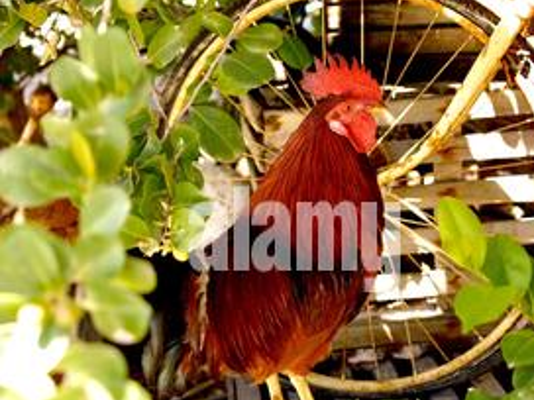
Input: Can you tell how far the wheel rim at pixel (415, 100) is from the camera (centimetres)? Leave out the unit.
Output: 214.2
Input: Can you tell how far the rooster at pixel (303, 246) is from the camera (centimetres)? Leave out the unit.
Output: 191.8
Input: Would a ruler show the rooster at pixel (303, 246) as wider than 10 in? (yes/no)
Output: No.
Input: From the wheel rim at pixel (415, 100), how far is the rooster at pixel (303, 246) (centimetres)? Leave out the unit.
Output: 35.8
